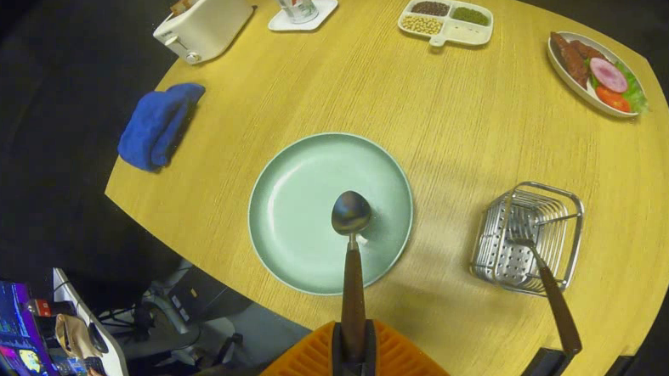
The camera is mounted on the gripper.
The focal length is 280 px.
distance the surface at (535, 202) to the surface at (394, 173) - 17.4 centimetres
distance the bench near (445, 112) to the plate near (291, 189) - 24.3 centimetres
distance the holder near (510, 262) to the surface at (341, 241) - 20.6 centimetres
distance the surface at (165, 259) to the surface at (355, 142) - 134.1 centimetres
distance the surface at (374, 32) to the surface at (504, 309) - 54.7 centimetres
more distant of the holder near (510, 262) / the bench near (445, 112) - The bench
